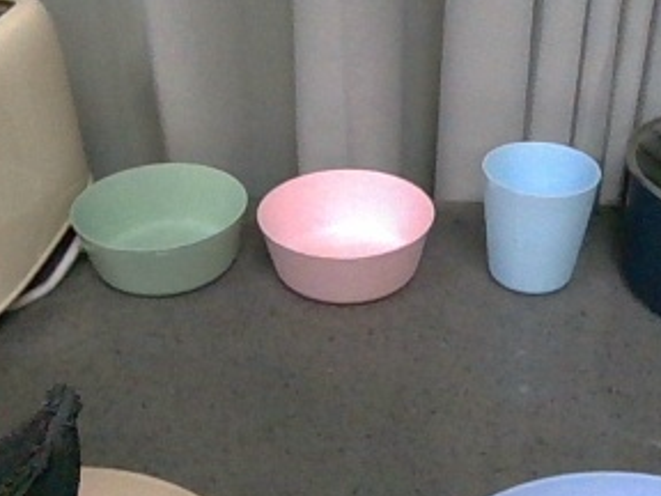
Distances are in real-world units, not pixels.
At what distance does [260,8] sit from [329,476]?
35.6 centimetres

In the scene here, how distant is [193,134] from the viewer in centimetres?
69.5

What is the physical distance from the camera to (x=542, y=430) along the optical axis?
49.3cm

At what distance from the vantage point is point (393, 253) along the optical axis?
1.874 feet

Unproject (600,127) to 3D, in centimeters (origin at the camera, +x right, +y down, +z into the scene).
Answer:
(20.0, -9.0, 66.8)

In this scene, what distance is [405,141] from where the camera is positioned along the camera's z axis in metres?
0.714

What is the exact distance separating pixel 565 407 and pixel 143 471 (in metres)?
0.230

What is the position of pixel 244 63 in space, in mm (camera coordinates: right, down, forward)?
(-64, -138, 685)

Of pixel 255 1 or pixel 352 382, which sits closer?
pixel 352 382

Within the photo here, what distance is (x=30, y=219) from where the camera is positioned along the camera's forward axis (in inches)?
23.45

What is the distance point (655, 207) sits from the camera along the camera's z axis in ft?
1.804

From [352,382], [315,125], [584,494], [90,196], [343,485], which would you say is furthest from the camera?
[315,125]

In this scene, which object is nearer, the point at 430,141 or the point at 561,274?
the point at 561,274

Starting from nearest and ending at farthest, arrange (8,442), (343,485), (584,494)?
(8,442) → (584,494) → (343,485)

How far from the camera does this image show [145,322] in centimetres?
57.8

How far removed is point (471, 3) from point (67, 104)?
290 mm

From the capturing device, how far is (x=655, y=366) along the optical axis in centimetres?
53.5

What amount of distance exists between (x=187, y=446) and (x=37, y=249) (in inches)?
7.53

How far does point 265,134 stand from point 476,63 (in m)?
0.179

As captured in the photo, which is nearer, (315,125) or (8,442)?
(8,442)

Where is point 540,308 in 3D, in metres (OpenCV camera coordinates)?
(0.135, 0.039, 0.583)

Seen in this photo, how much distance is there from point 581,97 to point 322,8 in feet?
0.651

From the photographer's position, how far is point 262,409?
512mm
